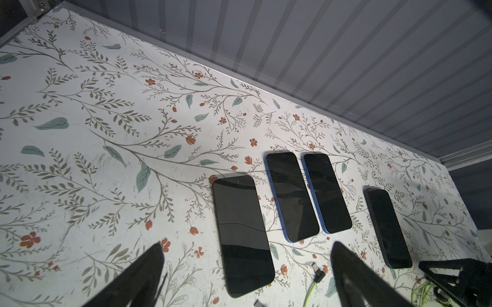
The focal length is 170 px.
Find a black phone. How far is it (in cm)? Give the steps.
Pixel: (246, 255)
Opposite edges: (219, 239), (266, 232)
Apparent size = √((266 - 219)² + (239 - 232)²) = 48 px
True size ≈ 7.1 cm
Distance from the camera = focal length × true size / apparent size = 170 × 7.1 / 48 = 25.1 cm
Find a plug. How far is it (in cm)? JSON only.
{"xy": [320, 274], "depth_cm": 27.1}
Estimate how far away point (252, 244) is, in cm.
24.8
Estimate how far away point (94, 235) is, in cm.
19.7
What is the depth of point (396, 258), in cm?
33.6
